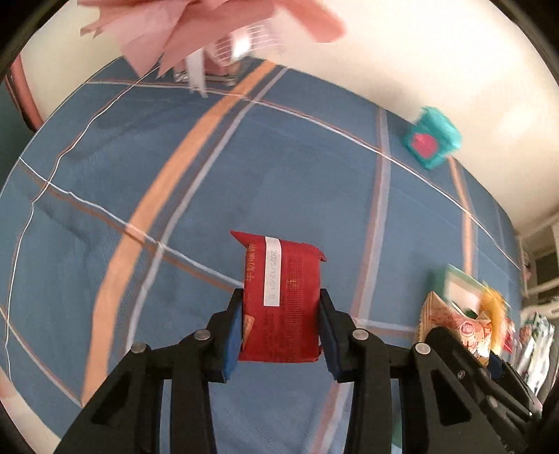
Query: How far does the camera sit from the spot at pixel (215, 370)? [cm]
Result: 6.2 cm.
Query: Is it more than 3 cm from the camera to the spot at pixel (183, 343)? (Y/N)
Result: Y.
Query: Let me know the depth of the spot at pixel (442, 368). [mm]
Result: 49 mm.
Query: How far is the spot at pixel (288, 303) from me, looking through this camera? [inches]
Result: 3.9 in.
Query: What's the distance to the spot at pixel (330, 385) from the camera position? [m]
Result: 0.147 m.
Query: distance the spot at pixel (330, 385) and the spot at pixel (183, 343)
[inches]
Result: 5.5 in.
